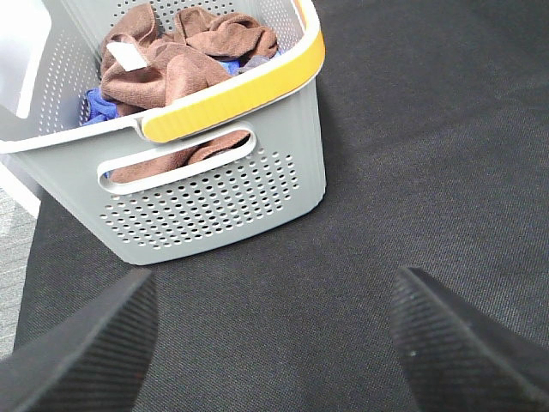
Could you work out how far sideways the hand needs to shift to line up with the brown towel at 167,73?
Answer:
left by 9.7 centimeters
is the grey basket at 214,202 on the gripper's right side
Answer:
no
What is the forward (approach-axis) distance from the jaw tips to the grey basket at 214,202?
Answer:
24.3 centimeters
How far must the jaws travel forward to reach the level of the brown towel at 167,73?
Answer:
32.0 centimeters
